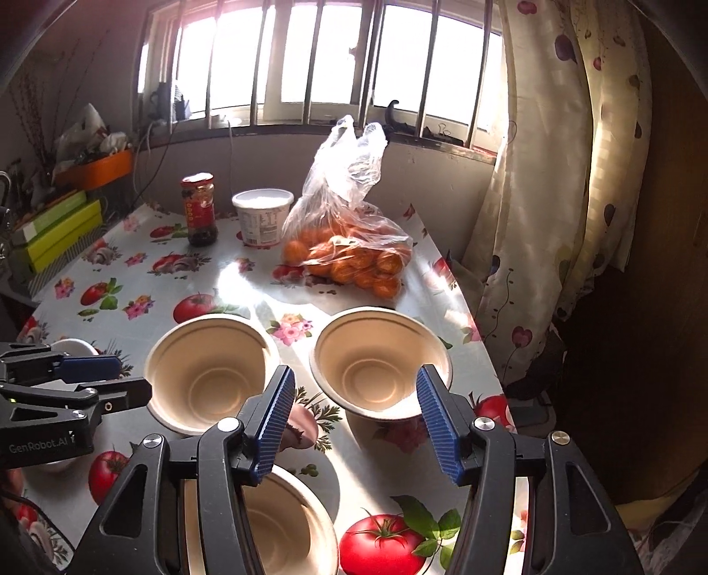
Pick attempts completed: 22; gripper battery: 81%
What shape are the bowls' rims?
Round
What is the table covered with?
The table is covered with a pale tablecloth printed with tomatoes and flowers.
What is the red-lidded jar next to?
The red-lidded jar is next to a white tub.
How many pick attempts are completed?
22 pick attempts are completed.
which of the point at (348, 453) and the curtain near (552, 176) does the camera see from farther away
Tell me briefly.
The curtain near (552, 176) lies farther out.
